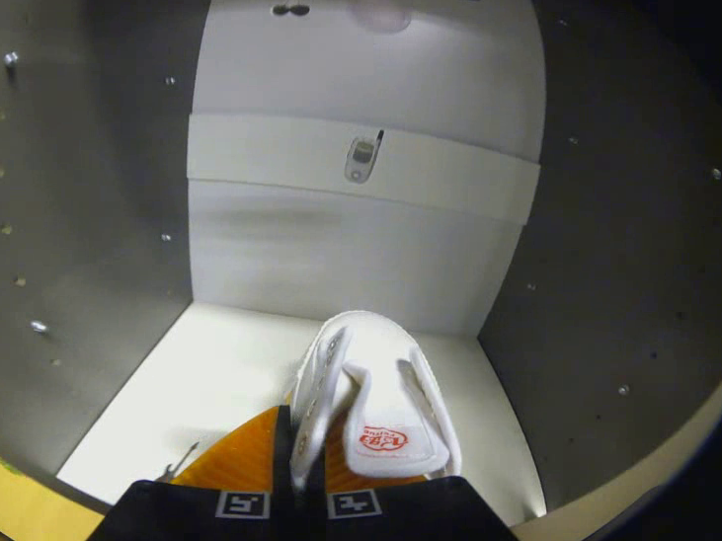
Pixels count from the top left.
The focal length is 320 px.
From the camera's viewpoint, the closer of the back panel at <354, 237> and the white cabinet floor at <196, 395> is the white cabinet floor.
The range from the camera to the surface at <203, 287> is 32.9 cm.
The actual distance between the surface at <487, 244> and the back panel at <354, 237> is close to 13.7 cm.
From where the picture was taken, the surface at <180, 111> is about 21.9 cm away.
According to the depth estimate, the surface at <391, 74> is 23.4 cm from the camera.
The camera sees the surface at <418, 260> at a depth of 32.0 cm.
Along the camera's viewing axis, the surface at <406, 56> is 22.5 cm out.
